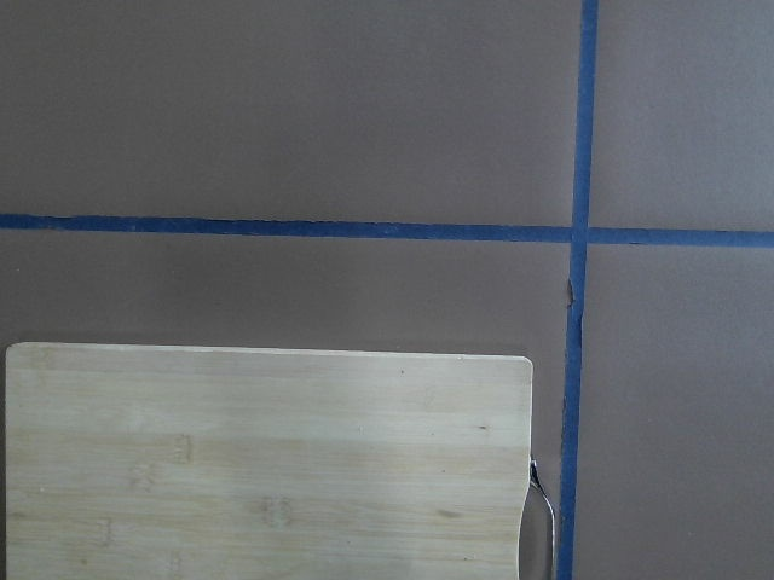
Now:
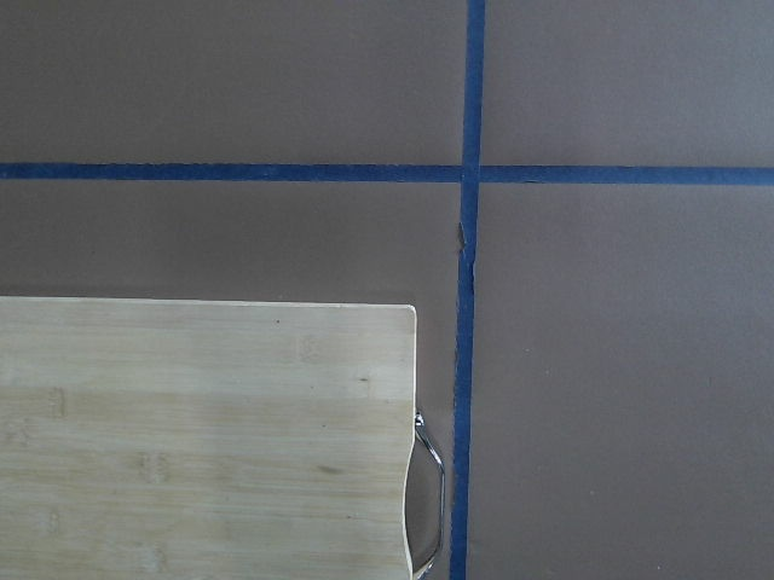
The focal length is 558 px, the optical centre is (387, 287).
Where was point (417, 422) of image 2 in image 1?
[533, 468]
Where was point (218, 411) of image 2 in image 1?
[341, 457]
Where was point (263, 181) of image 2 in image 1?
[384, 239]
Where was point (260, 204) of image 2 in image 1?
[381, 260]
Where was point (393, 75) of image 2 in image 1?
[509, 143]
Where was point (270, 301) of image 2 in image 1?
[388, 351]
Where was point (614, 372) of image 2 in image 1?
[711, 420]
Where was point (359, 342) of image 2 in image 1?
[478, 392]
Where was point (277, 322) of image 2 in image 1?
[400, 372]
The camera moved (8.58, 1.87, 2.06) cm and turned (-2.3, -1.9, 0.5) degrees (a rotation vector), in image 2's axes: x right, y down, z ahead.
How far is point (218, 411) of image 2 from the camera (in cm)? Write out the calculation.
Same point in image 1: (341, 457)
Lens distortion: small
Without the rotation = (341, 457) rotated by (2.3, 1.9, -0.5) degrees = (361, 433)
Disparity in x = 361 - 218 = 143 px
Pixels from centre = 361 - 387 = -26 px
Depth = (focal length * move right - pixels from centre * move ahead) / disparity = (558 * 8.58 - (-26) * 2.06) / 143 = (4787.64 - (-53.56)) / 143 = 4841.2 / 143 = 33.9 cm
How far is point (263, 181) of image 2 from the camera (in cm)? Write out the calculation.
Same point in image 1: (384, 239)
Lens distortion: small
Without the rotation = (384, 239) rotated by (2.3, 1.9, -0.5) degrees = (402, 216)
Disparity in x = 402 - 263 = 139 px
Pixels from centre = 402 - 387 = 15 px
Depth = (focal length * move right - pixels from centre * move ahead) / disparity = (558 * 8.58 - 15 * 2.06) / 139 = (4787.64 - 30.9) / 139 = 4756.74 / 139 = 34.2 cm
